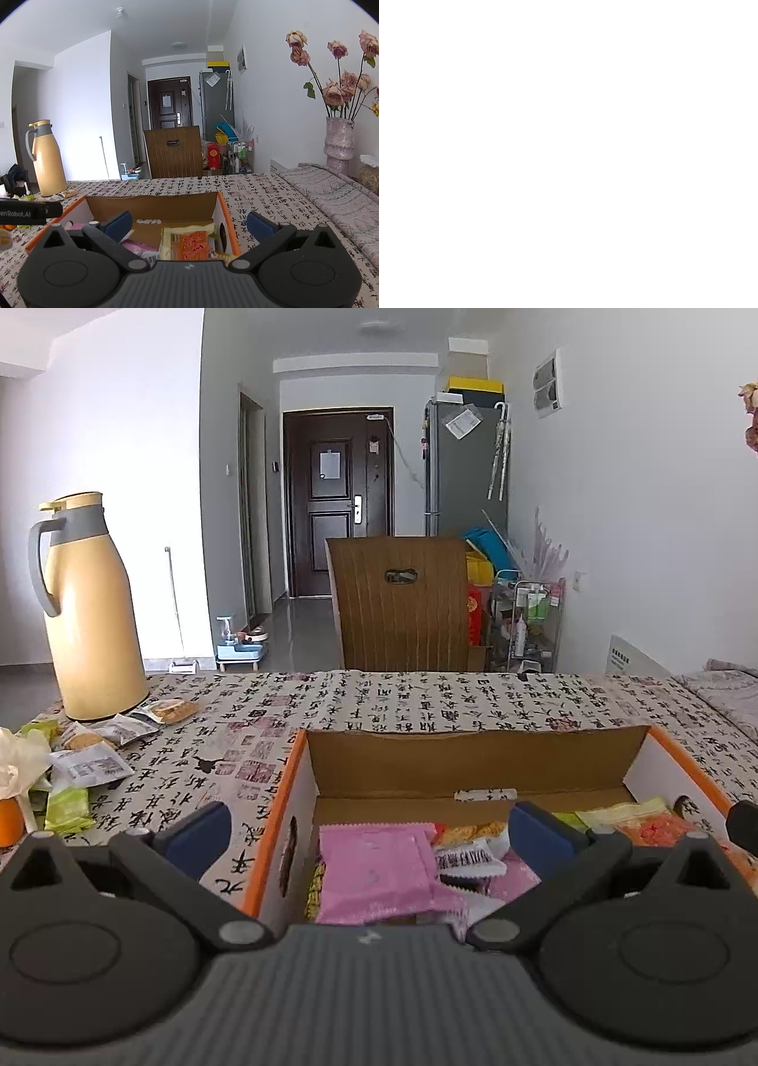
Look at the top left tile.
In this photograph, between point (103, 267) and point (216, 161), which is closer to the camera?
point (103, 267)

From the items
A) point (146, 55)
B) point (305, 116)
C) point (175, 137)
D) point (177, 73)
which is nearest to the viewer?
point (305, 116)

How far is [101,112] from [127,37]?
5.197 feet

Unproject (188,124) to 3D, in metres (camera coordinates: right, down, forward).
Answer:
(-0.046, -1.266, 4.674)

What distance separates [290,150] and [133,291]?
131.0 centimetres

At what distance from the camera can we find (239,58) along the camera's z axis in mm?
1976

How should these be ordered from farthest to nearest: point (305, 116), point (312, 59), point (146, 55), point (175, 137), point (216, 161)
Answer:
point (146, 55) → point (216, 161) → point (175, 137) → point (305, 116) → point (312, 59)

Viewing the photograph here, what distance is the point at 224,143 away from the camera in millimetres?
2645

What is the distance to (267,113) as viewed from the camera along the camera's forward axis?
1.475 m

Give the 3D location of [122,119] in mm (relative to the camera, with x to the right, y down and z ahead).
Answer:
(-1241, -948, 2957)

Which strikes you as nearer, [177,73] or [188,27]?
[188,27]

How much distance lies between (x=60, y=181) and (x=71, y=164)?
2745 millimetres

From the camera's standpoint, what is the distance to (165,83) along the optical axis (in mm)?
4342

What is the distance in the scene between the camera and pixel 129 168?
3270 mm

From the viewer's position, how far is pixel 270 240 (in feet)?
0.231

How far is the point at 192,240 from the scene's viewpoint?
0.239 meters

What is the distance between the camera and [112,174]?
2796mm

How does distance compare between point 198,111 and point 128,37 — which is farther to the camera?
point 198,111

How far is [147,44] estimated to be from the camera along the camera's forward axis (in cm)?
291.8

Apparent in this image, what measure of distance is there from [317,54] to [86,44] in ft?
10.976

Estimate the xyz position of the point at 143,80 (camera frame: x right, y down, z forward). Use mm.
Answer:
(-1226, -2408, 4100)

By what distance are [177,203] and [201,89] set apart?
285.6cm

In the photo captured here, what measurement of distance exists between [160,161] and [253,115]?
1.304 metres
